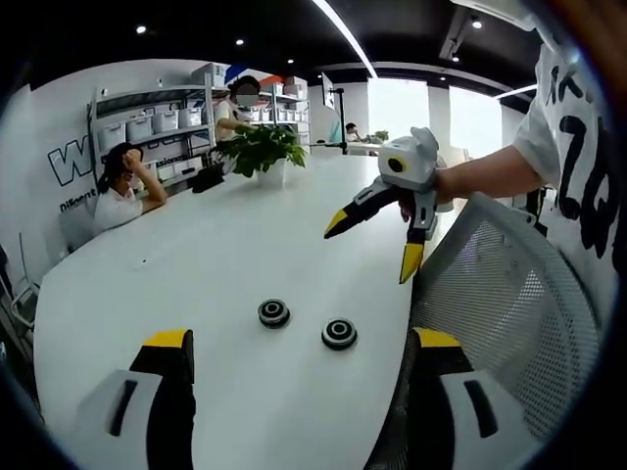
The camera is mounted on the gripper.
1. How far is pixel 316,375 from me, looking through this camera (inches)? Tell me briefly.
Roughly 8.0 inches.
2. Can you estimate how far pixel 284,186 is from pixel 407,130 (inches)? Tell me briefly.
Roughly 189.5 inches in a straight line.
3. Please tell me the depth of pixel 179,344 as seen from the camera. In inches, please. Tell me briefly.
Looks like 3.0 inches.
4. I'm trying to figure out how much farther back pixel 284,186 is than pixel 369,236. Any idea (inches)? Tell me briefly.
Roughly 16.8 inches.
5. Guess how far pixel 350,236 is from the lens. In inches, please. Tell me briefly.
18.9 inches from the camera.
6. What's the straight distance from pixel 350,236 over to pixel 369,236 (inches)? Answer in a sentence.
That's roughly 1.9 inches.
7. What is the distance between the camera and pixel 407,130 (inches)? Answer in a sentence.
The camera is 166.3 inches from pixel 407,130.
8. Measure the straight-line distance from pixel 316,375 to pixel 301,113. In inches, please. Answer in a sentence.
They're about 181.2 inches apart.
